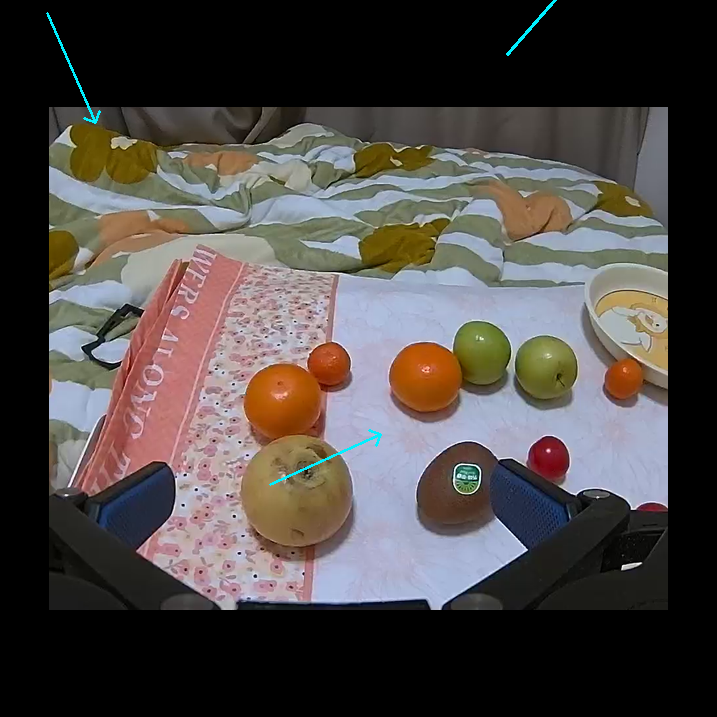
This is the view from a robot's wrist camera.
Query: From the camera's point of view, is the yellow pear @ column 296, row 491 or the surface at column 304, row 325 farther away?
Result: surface at column 304, row 325
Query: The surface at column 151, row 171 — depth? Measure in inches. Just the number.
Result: 39.8
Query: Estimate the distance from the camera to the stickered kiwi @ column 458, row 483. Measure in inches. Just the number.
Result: 11.9
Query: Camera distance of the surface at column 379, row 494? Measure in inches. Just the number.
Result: 13.4
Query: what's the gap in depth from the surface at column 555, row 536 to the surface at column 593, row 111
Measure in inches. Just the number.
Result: 50.4
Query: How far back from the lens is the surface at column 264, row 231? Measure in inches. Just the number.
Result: 38.7
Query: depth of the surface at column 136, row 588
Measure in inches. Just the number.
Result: 2.5
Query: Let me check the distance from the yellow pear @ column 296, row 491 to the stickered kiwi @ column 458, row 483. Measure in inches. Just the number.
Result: 4.0
